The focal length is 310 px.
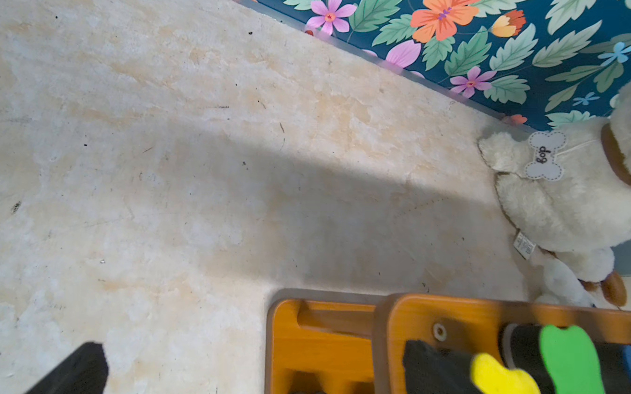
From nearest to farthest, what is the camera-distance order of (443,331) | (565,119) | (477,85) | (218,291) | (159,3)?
(443,331)
(218,291)
(159,3)
(477,85)
(565,119)

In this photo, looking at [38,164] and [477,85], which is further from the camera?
[477,85]

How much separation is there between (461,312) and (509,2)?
1.279 ft

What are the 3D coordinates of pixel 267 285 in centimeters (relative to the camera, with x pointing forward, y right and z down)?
(27.5, -4.4, 7.2)

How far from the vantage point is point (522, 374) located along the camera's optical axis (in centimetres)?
15.6

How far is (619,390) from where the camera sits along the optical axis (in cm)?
18.8

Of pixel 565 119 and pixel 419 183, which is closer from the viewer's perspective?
pixel 419 183

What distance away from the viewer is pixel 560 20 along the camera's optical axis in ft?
1.417

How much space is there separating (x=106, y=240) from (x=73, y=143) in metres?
0.081

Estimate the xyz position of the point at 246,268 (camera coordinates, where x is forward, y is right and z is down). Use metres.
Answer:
(0.269, -0.062, 0.058)

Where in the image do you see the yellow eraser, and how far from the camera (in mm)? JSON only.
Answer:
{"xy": [507, 387], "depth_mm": 148}

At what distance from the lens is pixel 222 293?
0.831 feet

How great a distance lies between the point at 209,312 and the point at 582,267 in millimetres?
468

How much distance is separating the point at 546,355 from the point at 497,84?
1.504 feet

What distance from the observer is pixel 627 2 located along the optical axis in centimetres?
41.3

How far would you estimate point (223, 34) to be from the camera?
1.080 feet

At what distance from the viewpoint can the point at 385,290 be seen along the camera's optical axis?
33.8cm

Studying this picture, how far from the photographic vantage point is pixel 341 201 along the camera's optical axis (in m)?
0.343
